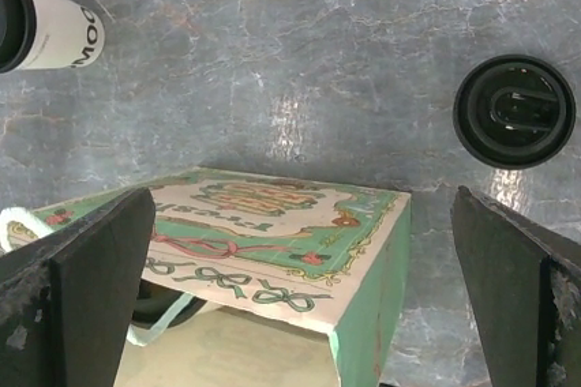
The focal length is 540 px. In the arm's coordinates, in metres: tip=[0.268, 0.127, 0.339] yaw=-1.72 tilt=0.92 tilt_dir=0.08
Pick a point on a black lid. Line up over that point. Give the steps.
Black lid: pixel (516, 102)
Spot straight below the gripper: (415, 154)
Offset right in the image ≈ 0.079 m
Offset up in the image ≈ 0.040 m
Image right, in the arm's axes = (cos(yaw), sin(yaw)) = (cos(-1.72), sin(-1.72)) = (-0.149, -0.989)
Image up, in the arm's axes = (-sin(yaw), cos(yaw)) = (0.989, -0.149)
Move = offset right × image right + offset up × image up = 0.079 × (-0.149, -0.989) + 0.040 × (0.989, -0.149) = (0.028, -0.084) m
New position = tip + move = (0.268, 0.127) + (0.028, -0.084) = (0.296, 0.043) m
Distance to move = √(0.028² + (-0.084)²) = 0.089 m
Lined up already (within 0.02 m)? 0.089 ≥ 0.02, so no
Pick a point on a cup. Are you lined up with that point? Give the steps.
Cup: pixel (6, 25)
Spot straight below the gripper: (415, 154)
Offset right in the image ≈ -0.311 m
Offset up in the image ≈ 0.108 m
Image right, in the arm's axes = (cos(yaw), sin(yaw)) = (cos(-1.72), sin(-1.72)) = (-0.149, -0.989)
Image up, in the arm's axes = (-sin(yaw), cos(yaw)) = (0.989, -0.149)
Move = offset right × image right + offset up × image up = -0.311 × (-0.149, -0.989) + 0.108 × (0.989, -0.149) = (0.153, 0.291) m
New position = tip + move = (0.268, 0.127) + (0.153, 0.291) = (0.421, 0.418) m
Distance to move = √(0.153² + 0.291²) = 0.329 m
Lined up (within 0.02 m)? 0.329 ≥ 0.02, so no
